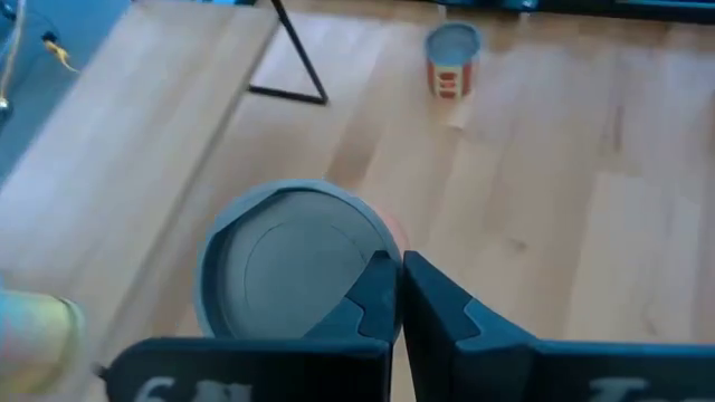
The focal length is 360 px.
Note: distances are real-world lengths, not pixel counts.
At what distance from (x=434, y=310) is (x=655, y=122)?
0.438 metres

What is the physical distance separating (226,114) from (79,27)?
2.681 metres

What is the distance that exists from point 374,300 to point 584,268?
342 mm

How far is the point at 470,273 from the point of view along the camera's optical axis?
36.1 centimetres

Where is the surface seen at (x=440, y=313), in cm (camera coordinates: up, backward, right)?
(-2.0, -6.8, 1.5)

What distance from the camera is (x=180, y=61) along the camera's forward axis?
35.1 centimetres

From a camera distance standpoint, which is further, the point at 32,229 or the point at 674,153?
the point at 674,153

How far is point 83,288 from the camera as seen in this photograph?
280mm

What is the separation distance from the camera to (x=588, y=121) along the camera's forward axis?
39.1cm

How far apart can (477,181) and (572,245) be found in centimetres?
11.1

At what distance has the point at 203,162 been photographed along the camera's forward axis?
30.8 centimetres

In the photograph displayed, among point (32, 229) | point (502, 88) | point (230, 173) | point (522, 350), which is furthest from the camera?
point (230, 173)

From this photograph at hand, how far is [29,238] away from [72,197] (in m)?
0.048

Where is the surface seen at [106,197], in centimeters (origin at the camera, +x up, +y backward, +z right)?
(0.7, -30.9, -21.9)

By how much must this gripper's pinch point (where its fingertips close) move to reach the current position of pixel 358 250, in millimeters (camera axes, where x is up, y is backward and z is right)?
(4, -7, -11)

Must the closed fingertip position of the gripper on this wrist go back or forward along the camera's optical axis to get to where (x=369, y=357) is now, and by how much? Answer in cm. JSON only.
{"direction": "back", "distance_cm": 7.4}

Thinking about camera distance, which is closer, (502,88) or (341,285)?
(341,285)

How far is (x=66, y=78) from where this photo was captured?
2.039 metres

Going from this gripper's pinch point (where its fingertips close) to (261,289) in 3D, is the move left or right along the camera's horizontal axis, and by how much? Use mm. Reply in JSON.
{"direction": "left", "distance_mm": 44}

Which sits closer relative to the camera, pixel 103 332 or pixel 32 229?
pixel 103 332

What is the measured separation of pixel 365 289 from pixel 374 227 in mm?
38

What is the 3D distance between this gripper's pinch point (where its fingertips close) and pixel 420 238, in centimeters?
28.2

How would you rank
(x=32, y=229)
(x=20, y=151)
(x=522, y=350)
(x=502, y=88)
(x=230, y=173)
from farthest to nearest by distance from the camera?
1. (x=20, y=151)
2. (x=230, y=173)
3. (x=502, y=88)
4. (x=32, y=229)
5. (x=522, y=350)

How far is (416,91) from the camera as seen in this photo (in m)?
0.457

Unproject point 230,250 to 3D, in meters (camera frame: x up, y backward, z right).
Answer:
(-0.016, -0.125, -0.045)

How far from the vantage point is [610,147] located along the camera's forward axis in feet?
1.233

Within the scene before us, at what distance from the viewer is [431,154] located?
420 millimetres
